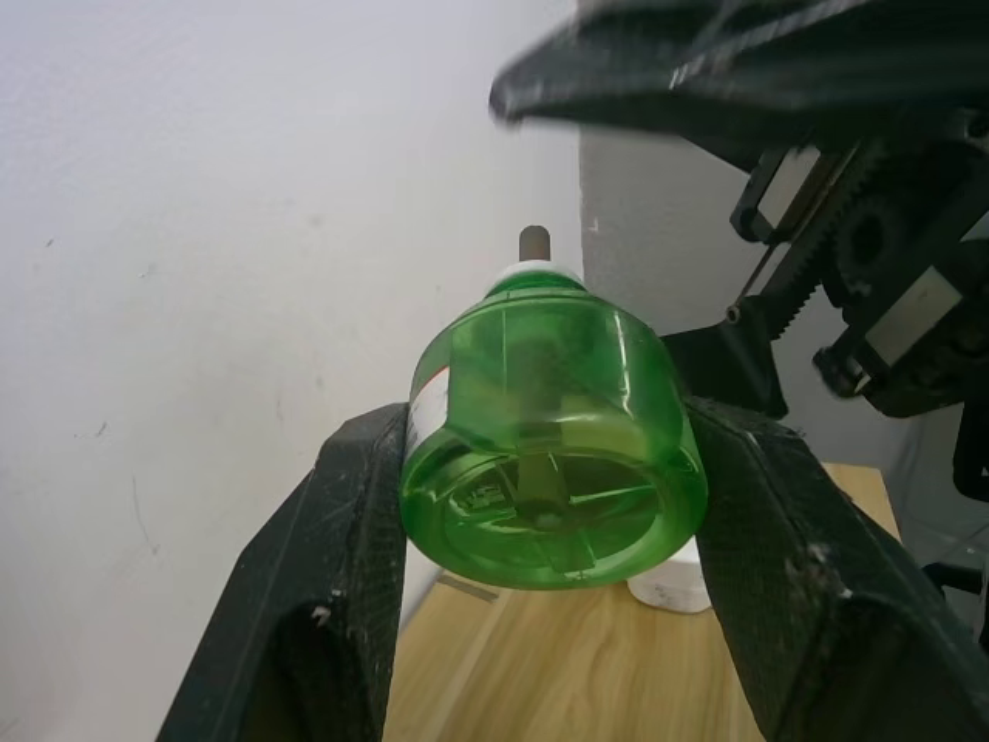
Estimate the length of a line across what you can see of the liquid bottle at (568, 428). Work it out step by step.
Real span: about 3.9 cm
Edge pixels: (409, 411), (696, 442)
Apparent span = sqrt((696 - 409)^2 + (442 - 411)^2) = 289 px
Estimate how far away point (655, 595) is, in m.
0.353
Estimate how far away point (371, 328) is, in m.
0.343
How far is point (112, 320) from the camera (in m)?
0.208
